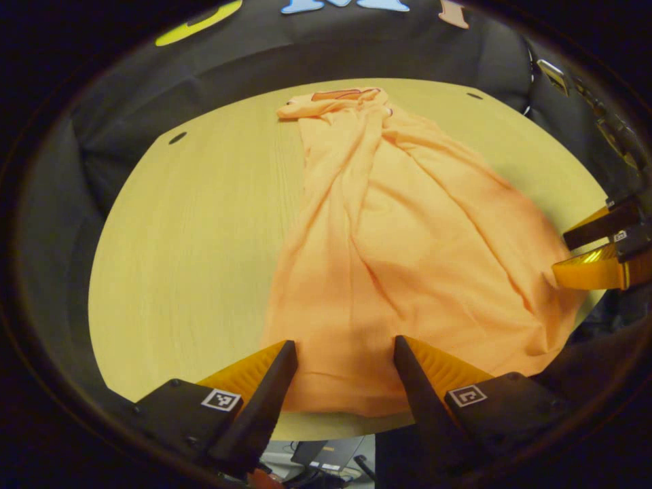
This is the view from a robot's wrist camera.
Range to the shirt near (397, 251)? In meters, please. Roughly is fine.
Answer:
0.16 meters
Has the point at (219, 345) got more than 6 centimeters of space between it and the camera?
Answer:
yes
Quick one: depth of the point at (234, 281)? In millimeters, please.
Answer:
174 millimeters
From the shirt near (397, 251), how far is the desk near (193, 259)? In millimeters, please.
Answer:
194 millimeters
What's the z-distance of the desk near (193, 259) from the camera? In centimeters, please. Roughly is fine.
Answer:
19 centimeters
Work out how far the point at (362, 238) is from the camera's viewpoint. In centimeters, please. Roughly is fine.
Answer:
17 centimeters
